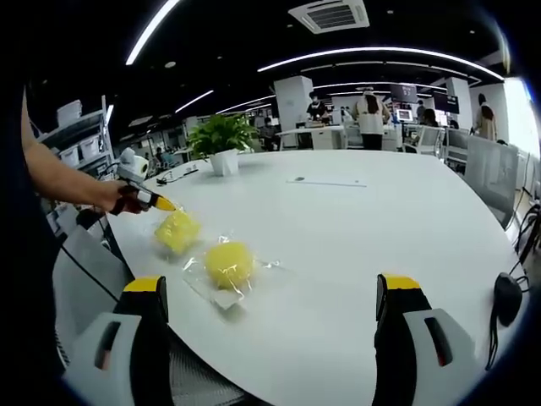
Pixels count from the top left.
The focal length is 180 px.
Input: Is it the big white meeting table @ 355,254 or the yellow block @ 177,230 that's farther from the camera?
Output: the yellow block
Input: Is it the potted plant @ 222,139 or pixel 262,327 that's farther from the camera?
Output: the potted plant @ 222,139
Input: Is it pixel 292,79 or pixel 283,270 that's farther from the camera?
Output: pixel 292,79
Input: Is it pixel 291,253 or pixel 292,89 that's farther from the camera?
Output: pixel 292,89
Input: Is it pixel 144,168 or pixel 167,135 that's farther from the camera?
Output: pixel 167,135
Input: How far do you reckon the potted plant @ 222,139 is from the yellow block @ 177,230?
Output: 0.597 m
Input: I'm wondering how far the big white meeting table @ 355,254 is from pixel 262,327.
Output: 0.194 m
